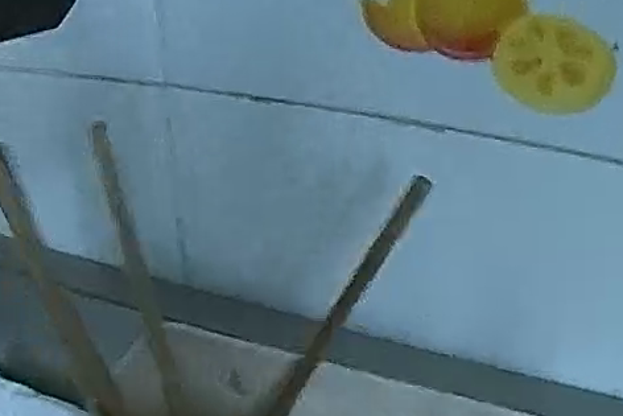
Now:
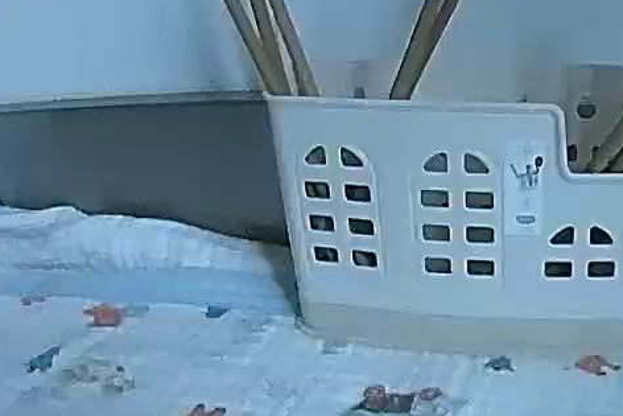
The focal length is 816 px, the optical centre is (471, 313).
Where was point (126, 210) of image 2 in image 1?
[26, 376]
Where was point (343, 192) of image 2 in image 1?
out of view
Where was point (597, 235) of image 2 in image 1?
out of view
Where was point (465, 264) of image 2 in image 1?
out of view
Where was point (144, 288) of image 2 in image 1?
out of view
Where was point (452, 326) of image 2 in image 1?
out of view
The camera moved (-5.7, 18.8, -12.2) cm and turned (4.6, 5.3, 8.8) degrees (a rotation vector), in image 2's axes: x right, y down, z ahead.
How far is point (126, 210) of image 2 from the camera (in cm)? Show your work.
Same point in image 1: (26, 376)
Lens distortion: too large to triangulate
Estimated depth ≈ 54.3 cm
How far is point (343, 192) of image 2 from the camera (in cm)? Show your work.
Same point in image 1: out of view, so can't triangulate
Estimated depth ≈ 40.2 cm
